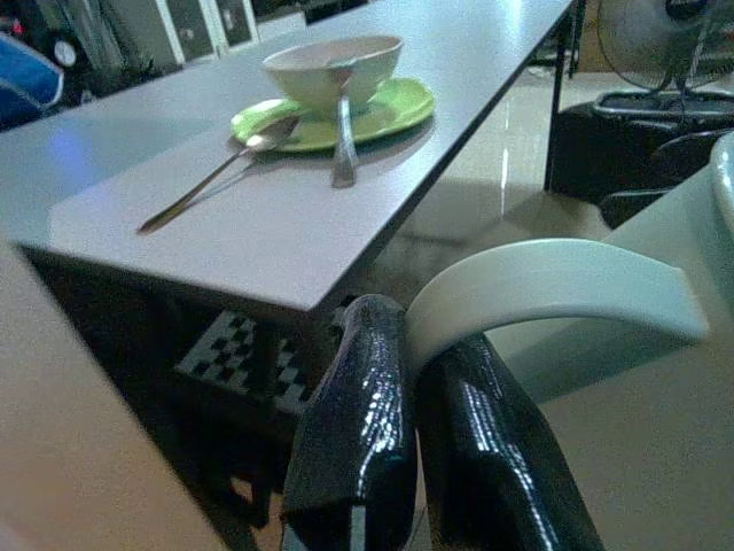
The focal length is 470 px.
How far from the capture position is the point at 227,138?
0.54 metres

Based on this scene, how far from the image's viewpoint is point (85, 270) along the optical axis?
1.171 ft

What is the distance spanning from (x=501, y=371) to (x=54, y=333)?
1.199ft

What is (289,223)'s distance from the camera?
36.0 centimetres

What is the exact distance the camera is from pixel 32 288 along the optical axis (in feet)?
1.04

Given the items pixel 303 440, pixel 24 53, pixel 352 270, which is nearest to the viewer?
pixel 303 440

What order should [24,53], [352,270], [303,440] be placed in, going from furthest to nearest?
[24,53]
[352,270]
[303,440]

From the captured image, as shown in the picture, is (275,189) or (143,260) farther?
(275,189)

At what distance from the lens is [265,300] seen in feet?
0.94

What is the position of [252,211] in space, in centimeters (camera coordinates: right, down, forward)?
(-9.6, -5.3, 38.4)

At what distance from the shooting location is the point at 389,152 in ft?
1.45

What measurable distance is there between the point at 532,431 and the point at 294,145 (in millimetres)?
432

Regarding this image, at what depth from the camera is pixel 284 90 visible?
490mm

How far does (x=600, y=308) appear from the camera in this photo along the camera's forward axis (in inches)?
2.60

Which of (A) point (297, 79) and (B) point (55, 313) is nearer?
(B) point (55, 313)

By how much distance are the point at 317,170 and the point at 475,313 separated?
0.38m

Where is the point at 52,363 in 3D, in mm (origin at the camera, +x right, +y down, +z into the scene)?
(-231, 63, 336)

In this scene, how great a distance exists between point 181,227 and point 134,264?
53 millimetres

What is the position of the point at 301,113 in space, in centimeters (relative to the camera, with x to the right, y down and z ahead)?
(-7.7, -18.4, 52.4)

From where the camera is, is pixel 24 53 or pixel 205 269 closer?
pixel 205 269

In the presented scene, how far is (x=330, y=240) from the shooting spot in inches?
13.07

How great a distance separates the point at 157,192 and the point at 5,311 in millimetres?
178

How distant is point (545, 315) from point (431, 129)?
0.44 metres
